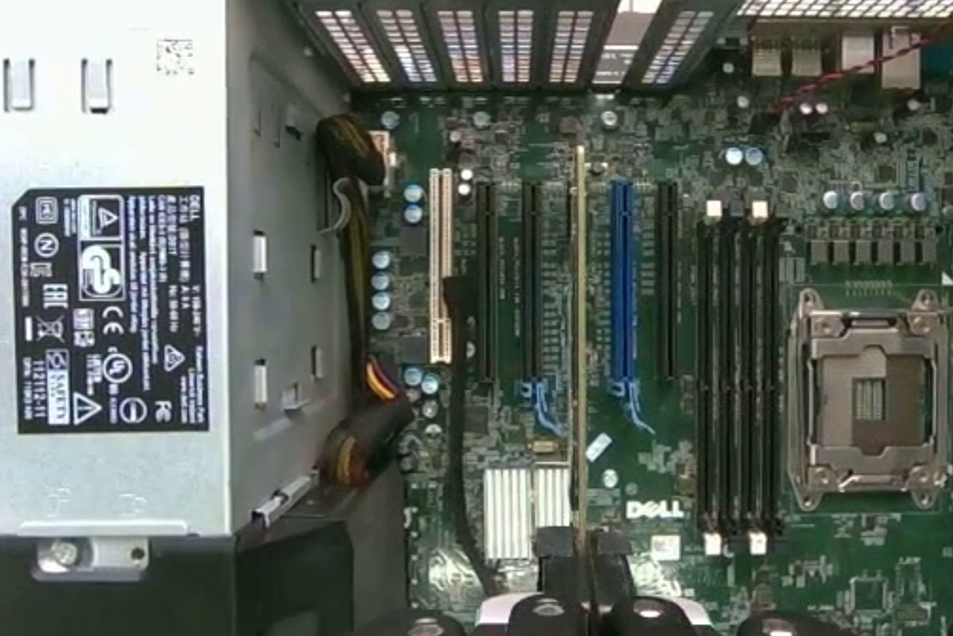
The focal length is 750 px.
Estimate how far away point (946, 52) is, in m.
0.337
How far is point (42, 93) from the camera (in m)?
0.193
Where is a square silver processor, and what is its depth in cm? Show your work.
Pixel: (868, 373)
Edge pixels: (867, 311), (867, 491)
Size in the image = 491 - 311 = 180 px
True size ≈ 8.3 cm
Distance = focal length · true size / size in the image = 750 · 8.3 / 180 = 34.6 cm
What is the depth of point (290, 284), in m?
0.253
